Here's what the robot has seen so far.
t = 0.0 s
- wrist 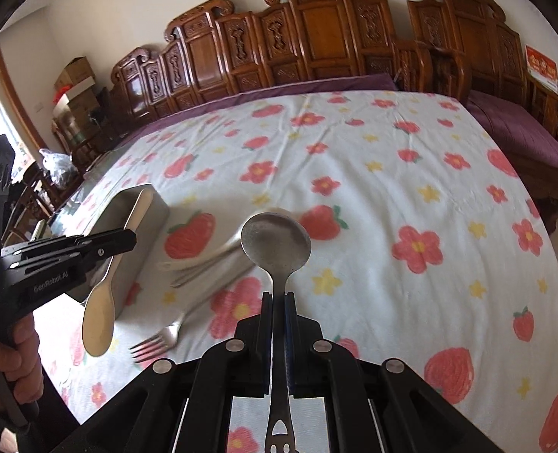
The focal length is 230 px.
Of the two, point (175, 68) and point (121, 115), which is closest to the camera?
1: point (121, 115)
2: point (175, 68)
2
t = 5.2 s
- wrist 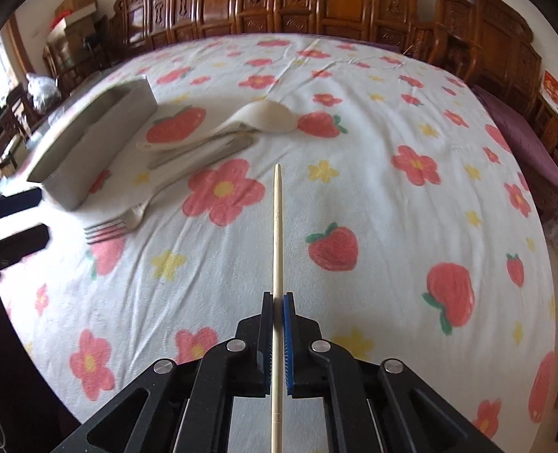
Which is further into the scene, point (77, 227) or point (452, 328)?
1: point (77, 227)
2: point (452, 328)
1
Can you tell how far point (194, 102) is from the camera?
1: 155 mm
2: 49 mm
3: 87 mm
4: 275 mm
4
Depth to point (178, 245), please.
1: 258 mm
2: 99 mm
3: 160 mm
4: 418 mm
3
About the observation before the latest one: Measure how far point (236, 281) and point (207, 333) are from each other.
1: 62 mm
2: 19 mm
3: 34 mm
1
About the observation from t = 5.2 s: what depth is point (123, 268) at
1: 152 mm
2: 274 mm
1
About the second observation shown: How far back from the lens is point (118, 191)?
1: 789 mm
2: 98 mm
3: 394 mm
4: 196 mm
4
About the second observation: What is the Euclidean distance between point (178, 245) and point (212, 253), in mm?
28 mm
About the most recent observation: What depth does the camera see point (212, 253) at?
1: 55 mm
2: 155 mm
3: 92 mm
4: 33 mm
2
